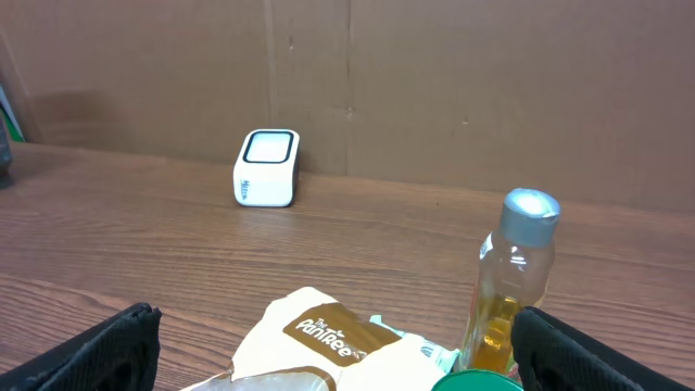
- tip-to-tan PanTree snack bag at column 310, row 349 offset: Left by 2 cm, down by 13 cm and forward by 10 cm
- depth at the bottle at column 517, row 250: 21 cm
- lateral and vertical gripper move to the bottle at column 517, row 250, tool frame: Right by 10 cm and down by 5 cm
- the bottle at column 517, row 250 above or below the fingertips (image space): Above
